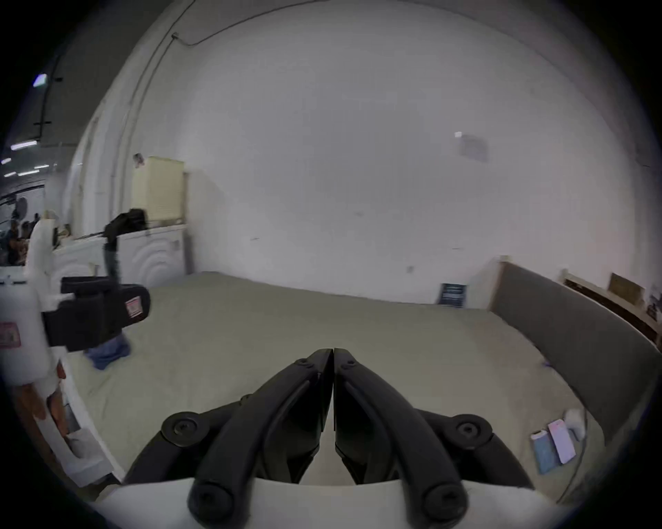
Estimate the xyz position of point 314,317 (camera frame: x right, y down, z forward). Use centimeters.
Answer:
(-7.3, 23.1, 83.7)

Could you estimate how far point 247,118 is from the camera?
1029mm

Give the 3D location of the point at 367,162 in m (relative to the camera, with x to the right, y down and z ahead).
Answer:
(0.203, -0.573, 0.983)

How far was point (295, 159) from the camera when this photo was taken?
3.431 ft

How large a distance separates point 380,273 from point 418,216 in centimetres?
39.4

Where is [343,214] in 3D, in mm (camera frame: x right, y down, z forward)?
(69, -284, 1072)

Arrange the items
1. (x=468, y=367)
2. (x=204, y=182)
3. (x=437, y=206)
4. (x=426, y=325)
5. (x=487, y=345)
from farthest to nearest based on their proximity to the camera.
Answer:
(x=204, y=182), (x=437, y=206), (x=426, y=325), (x=487, y=345), (x=468, y=367)

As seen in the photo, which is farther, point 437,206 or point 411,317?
point 437,206

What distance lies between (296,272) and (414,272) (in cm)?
71.2

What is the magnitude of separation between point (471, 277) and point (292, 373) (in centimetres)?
128.1

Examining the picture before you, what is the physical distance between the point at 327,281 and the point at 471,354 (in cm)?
85.1

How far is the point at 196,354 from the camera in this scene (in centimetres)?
48.2

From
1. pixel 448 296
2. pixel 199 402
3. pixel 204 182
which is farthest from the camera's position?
pixel 204 182

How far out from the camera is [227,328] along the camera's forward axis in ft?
2.183

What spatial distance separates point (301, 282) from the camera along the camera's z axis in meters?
1.199

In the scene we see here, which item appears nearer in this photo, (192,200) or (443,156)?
(443,156)

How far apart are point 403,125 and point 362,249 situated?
0.778 metres

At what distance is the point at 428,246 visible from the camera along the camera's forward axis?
3.360ft

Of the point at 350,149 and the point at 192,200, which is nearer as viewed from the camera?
the point at 350,149

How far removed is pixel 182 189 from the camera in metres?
1.171

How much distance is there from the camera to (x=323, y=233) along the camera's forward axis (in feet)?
3.660

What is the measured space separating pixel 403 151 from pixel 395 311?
0.879m

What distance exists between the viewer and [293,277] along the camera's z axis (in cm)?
120.2
